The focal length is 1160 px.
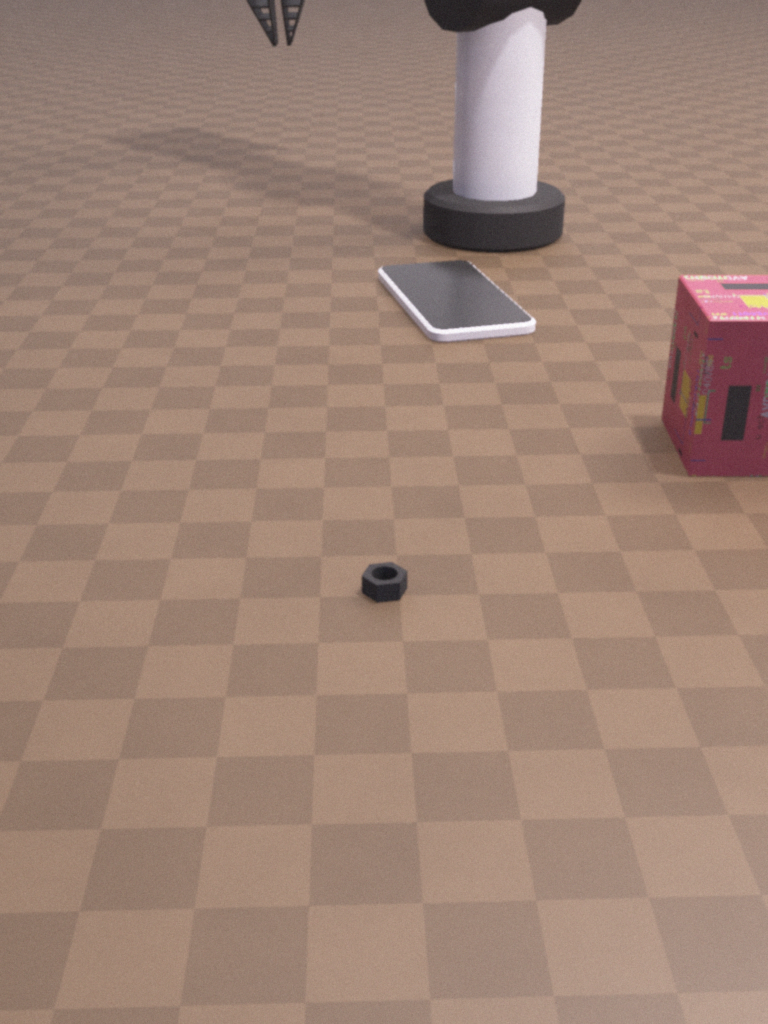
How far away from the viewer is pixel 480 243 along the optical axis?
878 mm

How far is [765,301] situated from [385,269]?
34.2 centimetres

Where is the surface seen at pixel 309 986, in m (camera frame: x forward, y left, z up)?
(0.297, 0.019, -0.122)

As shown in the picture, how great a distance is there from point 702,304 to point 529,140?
390 millimetres

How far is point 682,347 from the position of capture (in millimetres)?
562

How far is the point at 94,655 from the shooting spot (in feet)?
1.39

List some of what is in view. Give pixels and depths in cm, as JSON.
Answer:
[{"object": "phone", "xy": [455, 301], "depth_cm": 75.6}]

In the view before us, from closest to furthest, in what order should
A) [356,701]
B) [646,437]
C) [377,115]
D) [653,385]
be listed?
[356,701], [646,437], [653,385], [377,115]

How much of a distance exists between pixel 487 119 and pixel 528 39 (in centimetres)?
6.1

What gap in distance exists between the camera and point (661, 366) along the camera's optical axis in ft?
2.22

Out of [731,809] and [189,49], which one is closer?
[731,809]

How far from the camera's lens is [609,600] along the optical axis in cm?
45.6

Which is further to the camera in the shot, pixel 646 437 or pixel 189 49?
pixel 189 49

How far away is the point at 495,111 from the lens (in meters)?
0.85

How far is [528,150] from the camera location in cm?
87.5

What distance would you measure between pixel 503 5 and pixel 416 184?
0.28 m

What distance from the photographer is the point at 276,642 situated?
431mm

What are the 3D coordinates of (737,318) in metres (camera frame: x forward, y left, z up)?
(0.513, -0.157, 0.086)
